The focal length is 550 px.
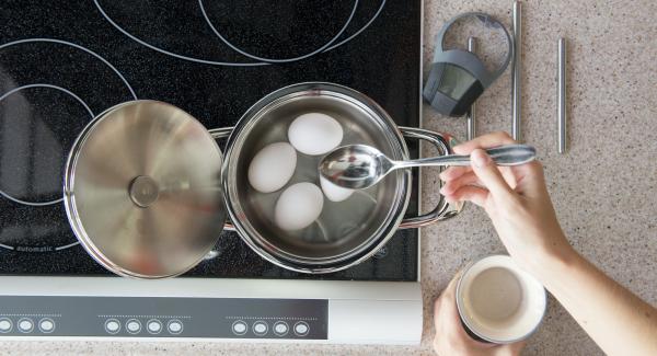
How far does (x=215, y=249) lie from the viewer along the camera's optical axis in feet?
2.45

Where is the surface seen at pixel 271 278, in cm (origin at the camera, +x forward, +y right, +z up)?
(75, -8, -14)

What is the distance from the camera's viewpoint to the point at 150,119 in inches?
24.0

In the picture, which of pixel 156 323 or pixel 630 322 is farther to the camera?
pixel 156 323

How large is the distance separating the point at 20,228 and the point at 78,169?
0.82 ft

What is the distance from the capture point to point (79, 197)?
56cm

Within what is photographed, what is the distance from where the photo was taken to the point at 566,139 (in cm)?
78

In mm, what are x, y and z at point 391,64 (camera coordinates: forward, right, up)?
(760, 87, 158)

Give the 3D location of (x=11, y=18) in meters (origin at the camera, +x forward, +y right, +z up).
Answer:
(0.74, -0.43, 0.22)

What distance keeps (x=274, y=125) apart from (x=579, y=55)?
0.45 metres

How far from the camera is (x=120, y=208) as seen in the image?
596 mm

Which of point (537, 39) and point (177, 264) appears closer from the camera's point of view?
point (177, 264)

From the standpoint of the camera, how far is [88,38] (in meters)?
0.75

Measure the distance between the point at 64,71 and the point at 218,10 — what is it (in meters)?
0.22

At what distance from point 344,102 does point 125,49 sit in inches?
12.4

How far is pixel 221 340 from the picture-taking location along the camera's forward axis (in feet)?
2.40

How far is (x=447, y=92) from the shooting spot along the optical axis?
2.39ft

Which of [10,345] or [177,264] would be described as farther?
[10,345]

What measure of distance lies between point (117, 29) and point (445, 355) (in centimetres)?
62

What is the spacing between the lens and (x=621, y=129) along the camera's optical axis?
785mm

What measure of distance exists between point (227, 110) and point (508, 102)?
394 millimetres
